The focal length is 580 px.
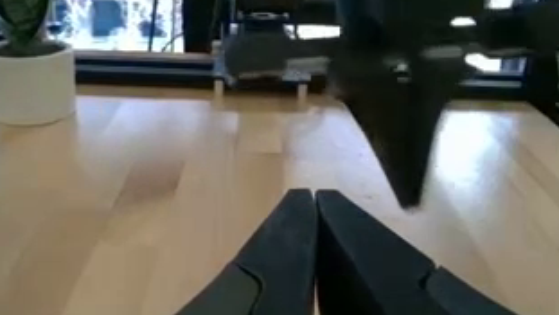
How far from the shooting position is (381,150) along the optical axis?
0.311 meters

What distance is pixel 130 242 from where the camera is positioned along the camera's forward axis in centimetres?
42.5

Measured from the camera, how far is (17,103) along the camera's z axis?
596 millimetres

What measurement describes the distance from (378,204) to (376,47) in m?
0.242

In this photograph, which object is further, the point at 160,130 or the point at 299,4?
the point at 299,4

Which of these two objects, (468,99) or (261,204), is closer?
(261,204)

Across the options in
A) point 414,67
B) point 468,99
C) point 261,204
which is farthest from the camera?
point 468,99

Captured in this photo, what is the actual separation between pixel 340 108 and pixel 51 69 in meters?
0.337

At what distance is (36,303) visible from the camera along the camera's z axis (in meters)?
0.357

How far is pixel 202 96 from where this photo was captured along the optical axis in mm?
726

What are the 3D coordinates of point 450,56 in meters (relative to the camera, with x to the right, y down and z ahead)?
(0.084, -0.050, 0.292)

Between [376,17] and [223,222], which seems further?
[223,222]

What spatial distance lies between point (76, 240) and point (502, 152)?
432mm

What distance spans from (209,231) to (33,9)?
1.049ft

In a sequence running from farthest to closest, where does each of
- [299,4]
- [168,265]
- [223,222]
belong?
[299,4]
[223,222]
[168,265]

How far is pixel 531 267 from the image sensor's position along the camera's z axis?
43.1 centimetres

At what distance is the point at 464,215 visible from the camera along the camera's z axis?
493mm

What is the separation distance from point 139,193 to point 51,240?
9.2 centimetres

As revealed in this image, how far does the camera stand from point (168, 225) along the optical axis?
0.447 m

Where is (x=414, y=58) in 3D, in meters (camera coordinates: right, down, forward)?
(0.065, -0.048, 0.284)

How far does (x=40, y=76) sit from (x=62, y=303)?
1.035ft

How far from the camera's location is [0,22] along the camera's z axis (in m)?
0.580

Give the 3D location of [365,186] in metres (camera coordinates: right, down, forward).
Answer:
(0.076, 0.025, 0.529)
